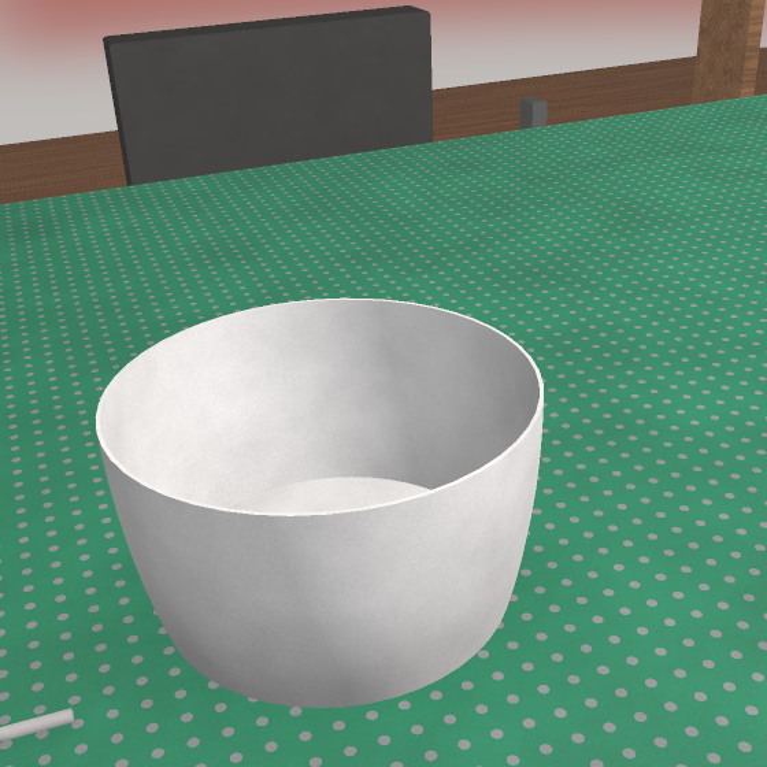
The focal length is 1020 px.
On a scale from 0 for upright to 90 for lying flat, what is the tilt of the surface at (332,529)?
1 deg
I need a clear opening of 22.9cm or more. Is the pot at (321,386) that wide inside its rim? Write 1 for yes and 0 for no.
0
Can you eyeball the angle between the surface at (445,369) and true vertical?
4 deg
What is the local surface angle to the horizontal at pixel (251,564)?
88 deg
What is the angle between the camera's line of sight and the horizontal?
28 deg
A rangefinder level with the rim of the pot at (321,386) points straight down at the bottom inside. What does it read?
6.7cm
